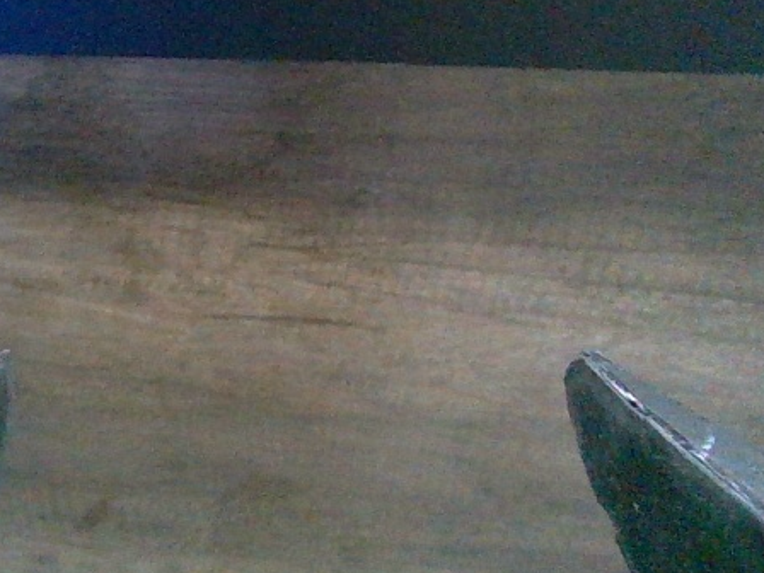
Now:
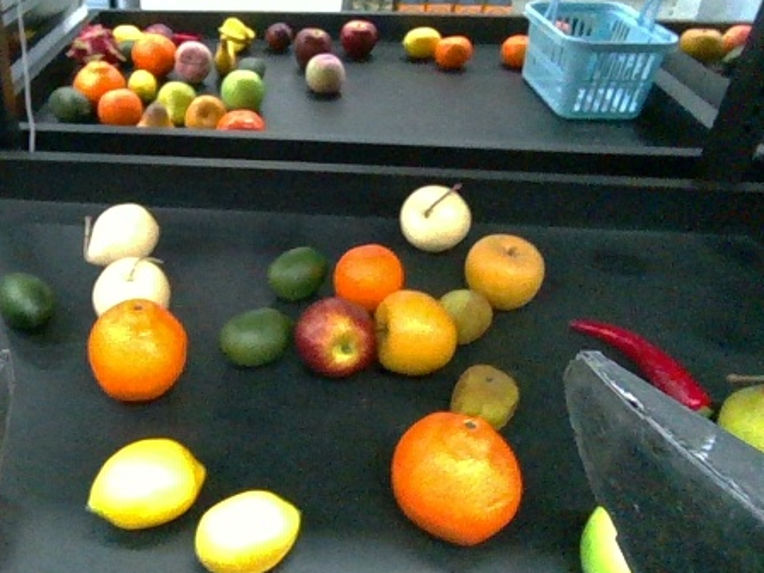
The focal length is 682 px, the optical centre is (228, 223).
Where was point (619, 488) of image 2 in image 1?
on the gripper
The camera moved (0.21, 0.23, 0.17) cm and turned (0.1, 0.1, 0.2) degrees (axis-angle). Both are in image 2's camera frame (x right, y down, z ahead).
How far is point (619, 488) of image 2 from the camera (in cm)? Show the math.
Same point in image 1: it moves with the camera, so can't triangulate
Depth: about 8.8 cm
